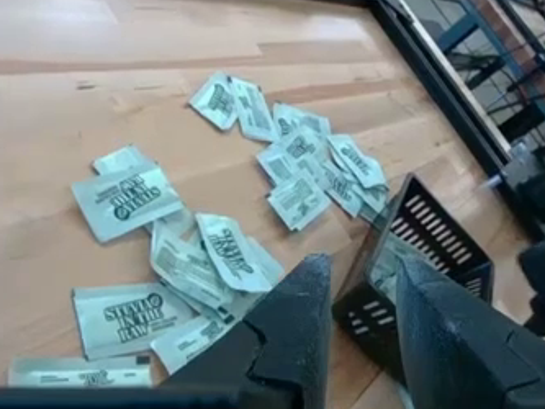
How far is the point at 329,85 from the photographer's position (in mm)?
553

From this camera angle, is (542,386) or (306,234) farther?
(306,234)

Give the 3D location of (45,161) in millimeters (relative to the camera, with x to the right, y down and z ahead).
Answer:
(-121, -23, 294)

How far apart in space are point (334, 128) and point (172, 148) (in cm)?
20.1

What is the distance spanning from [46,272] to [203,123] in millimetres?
170

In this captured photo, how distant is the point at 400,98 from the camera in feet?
2.163

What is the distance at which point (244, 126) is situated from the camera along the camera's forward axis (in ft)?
1.371

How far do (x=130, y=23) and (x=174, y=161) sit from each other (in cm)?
12.5

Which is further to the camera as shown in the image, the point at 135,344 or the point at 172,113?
the point at 172,113

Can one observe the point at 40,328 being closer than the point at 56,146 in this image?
Yes

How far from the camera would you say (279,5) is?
1.902 feet

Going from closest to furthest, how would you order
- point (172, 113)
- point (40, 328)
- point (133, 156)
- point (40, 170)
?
point (40, 328)
point (40, 170)
point (133, 156)
point (172, 113)

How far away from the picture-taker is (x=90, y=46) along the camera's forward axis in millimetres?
363

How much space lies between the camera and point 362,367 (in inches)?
14.07

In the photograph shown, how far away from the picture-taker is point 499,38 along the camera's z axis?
153.1cm

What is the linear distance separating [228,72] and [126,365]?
10.55 inches

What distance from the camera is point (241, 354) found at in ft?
0.225

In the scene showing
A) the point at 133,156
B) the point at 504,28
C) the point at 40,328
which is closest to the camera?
the point at 40,328

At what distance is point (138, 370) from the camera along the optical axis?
0.260 meters

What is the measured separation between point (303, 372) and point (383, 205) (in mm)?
431

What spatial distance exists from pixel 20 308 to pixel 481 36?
1.733 m

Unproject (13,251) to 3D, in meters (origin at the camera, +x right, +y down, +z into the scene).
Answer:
(-0.119, 0.022, 0.258)

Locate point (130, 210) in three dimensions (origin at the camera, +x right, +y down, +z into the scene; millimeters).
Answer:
(-79, 3, 306)
